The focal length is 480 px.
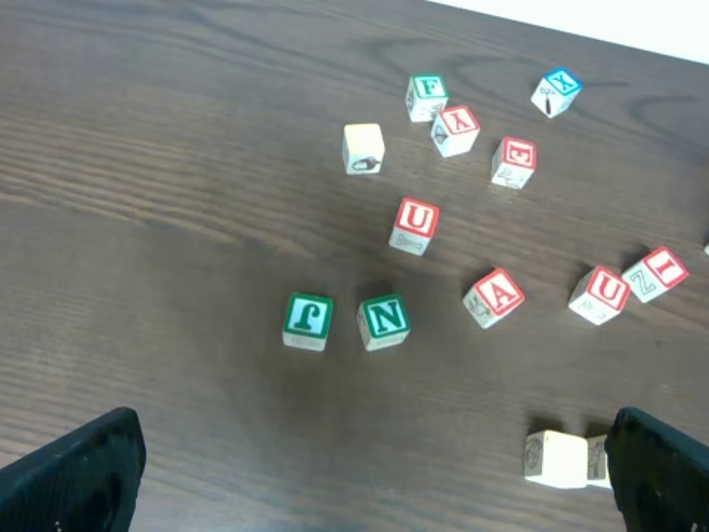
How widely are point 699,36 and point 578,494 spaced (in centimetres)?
51.7

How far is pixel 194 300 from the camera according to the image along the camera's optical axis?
1.180 ft

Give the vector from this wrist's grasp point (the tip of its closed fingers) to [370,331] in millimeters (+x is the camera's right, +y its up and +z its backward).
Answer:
(8, -11, -237)

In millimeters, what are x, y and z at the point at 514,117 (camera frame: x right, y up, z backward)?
(161, 149, -475)

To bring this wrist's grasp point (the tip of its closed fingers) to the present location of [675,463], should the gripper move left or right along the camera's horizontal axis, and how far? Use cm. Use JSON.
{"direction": "right", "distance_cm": 4.7}

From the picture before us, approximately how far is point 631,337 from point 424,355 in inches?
6.89

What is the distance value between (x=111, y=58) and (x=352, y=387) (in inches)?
14.90

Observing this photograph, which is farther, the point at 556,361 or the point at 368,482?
the point at 556,361

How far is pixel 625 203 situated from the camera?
44.2 centimetres

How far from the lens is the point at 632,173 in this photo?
459 mm

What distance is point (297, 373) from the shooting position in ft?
1.129

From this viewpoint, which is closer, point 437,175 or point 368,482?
point 368,482

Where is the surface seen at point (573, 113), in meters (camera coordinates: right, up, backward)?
(0.227, 0.158, -0.487)

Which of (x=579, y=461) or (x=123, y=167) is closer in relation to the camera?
(x=579, y=461)

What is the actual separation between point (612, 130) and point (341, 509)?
43.8cm

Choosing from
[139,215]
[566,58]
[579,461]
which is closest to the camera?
[579,461]

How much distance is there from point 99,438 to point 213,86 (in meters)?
0.427

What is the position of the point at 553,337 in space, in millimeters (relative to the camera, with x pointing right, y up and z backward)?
(158, -57, -375)

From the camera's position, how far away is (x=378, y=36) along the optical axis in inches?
19.92

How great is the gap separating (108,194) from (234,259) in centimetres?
11.8

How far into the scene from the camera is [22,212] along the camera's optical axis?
37.7 centimetres

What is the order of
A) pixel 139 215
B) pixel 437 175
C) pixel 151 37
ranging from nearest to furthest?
pixel 139 215 → pixel 437 175 → pixel 151 37

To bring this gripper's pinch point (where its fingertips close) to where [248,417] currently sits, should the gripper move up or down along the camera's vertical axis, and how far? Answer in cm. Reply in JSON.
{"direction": "down", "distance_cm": 6.9}

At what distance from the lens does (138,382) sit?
33.1 cm

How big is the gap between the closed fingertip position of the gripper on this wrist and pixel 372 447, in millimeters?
249

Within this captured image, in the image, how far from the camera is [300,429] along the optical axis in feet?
1.075

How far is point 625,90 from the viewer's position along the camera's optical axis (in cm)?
51.0
